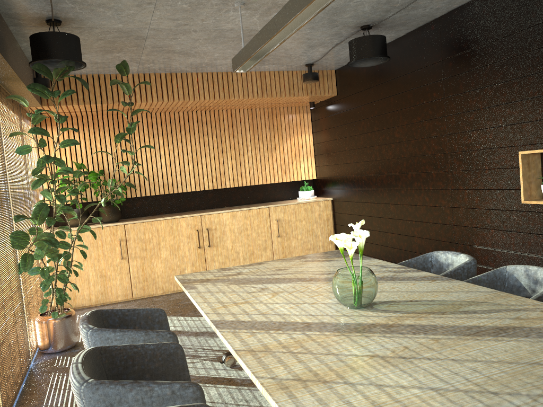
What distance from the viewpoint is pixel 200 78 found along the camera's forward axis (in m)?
7.31

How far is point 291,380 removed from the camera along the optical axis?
205cm

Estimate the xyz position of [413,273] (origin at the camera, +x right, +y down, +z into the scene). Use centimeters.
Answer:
(114, 56, 377)

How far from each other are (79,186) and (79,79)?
192 cm

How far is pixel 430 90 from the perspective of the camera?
585 cm

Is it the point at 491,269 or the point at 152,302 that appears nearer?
the point at 491,269

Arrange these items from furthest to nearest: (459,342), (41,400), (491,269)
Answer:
(491,269)
(41,400)
(459,342)

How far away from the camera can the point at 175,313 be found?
658 centimetres

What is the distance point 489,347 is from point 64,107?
6.50 metres

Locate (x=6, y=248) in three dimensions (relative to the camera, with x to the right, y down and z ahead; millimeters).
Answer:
(-2558, 433, 4541)

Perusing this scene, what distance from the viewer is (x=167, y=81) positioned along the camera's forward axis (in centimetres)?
715

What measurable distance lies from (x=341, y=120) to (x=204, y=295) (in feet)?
16.9

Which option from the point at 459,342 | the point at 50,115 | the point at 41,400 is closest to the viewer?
the point at 459,342

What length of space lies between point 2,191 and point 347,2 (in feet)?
13.4

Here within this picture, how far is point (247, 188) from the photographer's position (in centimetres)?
901

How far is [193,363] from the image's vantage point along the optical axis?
4.75 m

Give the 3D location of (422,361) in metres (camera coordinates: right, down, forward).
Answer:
(0.68, 0.71, 2.12)

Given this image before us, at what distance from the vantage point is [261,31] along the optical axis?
387 cm

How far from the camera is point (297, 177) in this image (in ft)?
29.9

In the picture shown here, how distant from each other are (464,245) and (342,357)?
388cm

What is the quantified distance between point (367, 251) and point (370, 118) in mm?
2162

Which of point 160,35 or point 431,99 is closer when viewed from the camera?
point 160,35

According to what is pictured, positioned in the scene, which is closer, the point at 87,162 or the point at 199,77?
the point at 199,77
